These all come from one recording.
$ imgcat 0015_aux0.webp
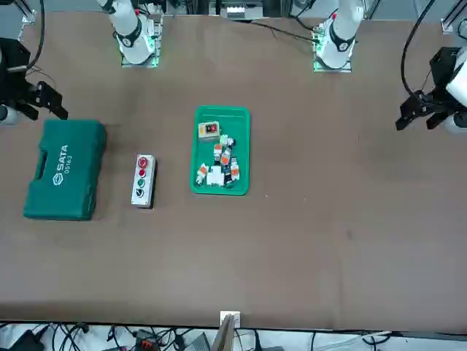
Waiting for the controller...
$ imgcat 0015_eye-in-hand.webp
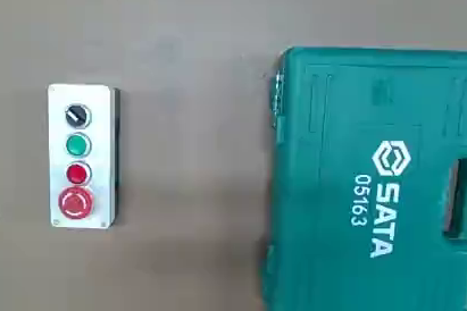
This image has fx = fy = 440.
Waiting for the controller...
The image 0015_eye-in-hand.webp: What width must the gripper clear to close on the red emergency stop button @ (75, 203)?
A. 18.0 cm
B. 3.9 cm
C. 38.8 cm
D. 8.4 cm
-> B
